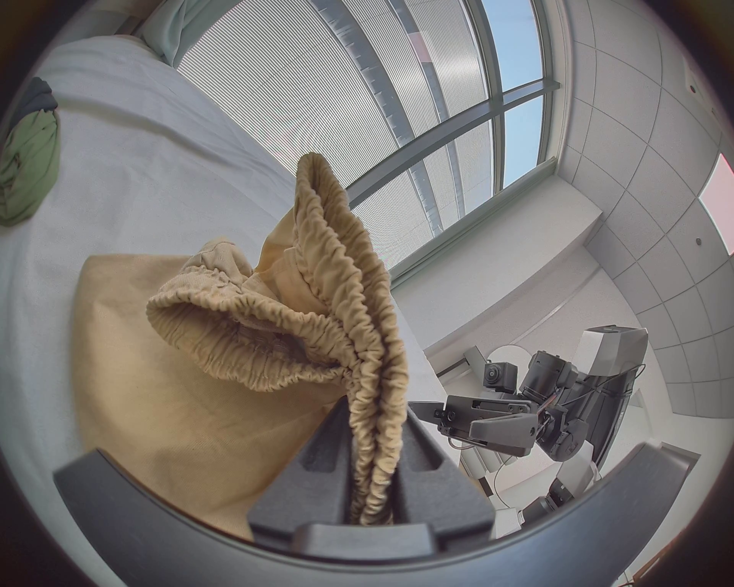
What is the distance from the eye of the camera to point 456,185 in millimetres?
1589

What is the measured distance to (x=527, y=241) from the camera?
5.430 ft

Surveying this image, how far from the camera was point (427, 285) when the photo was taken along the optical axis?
2.001 metres

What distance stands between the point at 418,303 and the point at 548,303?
1.785 metres

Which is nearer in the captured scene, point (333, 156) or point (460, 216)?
point (333, 156)

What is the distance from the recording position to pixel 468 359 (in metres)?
2.027

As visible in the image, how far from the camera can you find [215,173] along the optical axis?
0.295 meters

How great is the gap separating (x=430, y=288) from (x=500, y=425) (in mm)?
1973

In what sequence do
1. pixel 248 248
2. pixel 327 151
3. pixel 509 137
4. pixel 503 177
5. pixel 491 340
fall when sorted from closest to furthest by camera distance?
1. pixel 248 248
2. pixel 327 151
3. pixel 509 137
4. pixel 503 177
5. pixel 491 340

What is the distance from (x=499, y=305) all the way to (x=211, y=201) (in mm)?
2322

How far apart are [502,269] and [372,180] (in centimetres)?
149.4

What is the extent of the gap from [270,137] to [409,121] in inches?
35.32

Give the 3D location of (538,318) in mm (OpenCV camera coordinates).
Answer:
(2168, 305, 2000)

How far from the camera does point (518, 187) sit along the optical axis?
66.24 inches

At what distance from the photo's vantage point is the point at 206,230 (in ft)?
0.724

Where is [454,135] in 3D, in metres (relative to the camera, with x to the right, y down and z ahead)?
(0.624, -1.126, 1.106)

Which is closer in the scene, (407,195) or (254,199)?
(254,199)

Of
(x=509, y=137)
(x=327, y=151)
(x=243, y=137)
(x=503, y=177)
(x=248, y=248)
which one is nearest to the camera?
(x=248, y=248)

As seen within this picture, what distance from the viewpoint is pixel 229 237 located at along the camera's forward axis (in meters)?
0.258

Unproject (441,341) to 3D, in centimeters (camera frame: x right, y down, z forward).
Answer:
(76.3, 49.0, 192.7)

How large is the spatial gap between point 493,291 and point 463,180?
1.092 m

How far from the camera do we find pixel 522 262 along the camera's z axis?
1650 mm

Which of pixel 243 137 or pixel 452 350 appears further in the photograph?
pixel 452 350
